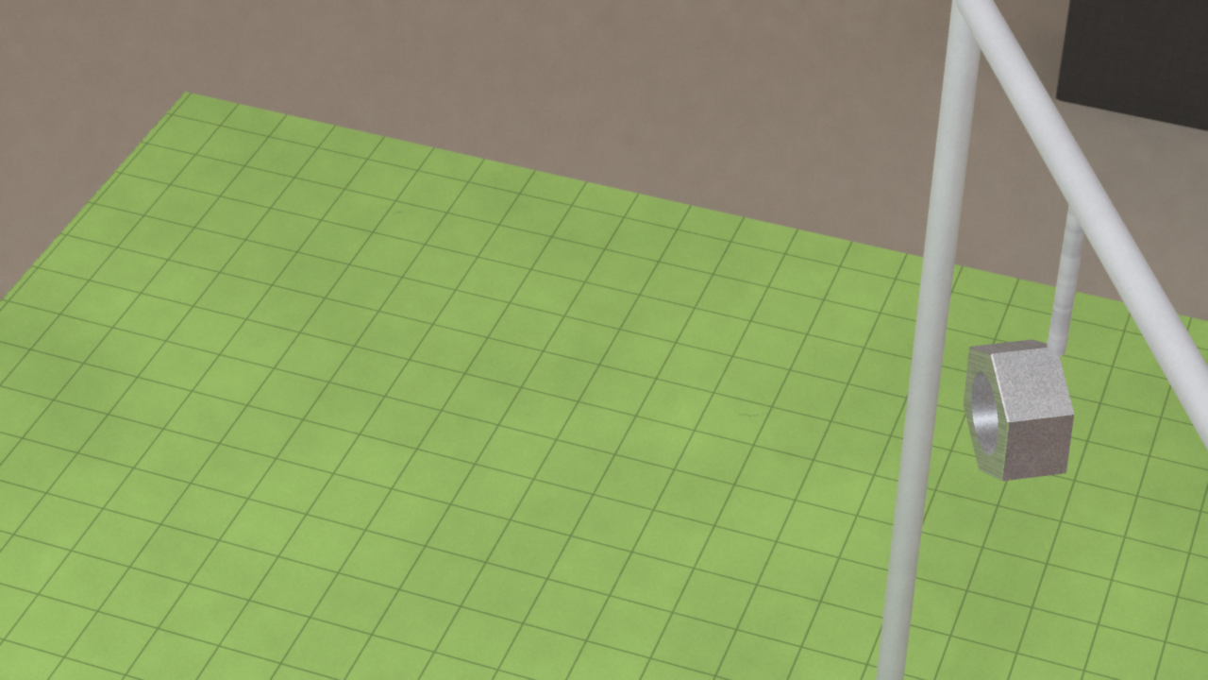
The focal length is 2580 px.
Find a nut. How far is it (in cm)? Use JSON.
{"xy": [1017, 410], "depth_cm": 50.6}
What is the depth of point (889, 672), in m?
0.67
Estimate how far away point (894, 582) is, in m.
0.65
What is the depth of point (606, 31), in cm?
249.1
